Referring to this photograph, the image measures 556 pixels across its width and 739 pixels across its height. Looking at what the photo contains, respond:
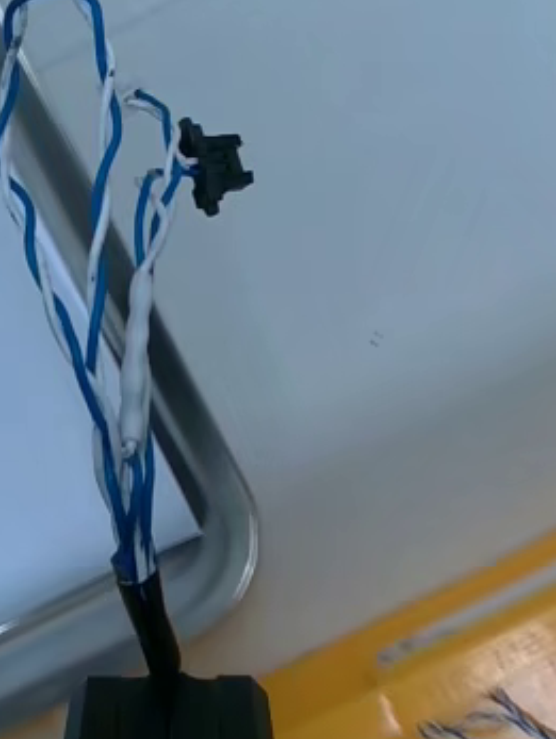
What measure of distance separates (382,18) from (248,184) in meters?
0.076

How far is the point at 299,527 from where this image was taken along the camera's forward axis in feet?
1.040

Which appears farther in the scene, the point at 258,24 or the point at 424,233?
the point at 424,233

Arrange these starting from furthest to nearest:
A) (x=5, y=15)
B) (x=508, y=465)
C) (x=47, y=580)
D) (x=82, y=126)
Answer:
1. (x=508, y=465)
2. (x=47, y=580)
3. (x=82, y=126)
4. (x=5, y=15)

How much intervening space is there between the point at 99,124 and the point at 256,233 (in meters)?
0.067

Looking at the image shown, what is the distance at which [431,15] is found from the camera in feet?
0.966

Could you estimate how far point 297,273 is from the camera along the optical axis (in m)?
0.302

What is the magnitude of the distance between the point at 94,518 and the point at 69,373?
5.3 cm

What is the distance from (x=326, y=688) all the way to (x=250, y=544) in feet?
0.171

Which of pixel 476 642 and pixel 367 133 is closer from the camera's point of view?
pixel 476 642

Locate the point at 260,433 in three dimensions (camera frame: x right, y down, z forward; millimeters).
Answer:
(-7, 23, 309)

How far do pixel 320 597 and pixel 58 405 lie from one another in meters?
0.120

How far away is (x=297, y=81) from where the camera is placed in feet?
0.953

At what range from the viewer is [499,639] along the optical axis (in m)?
0.274

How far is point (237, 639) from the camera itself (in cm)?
31.9

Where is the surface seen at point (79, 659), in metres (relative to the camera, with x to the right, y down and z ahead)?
(-0.067, 0.097, 0.285)

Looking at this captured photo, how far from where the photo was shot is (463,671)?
267 millimetres

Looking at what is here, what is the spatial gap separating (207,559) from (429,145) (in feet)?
0.539

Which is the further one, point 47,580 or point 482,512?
point 482,512

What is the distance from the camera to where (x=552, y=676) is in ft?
1.111

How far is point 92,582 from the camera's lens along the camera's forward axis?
30.5cm

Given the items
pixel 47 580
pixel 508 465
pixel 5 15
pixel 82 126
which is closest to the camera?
pixel 5 15

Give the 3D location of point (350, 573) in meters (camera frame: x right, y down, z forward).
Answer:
(0.026, 0.074, 0.323)
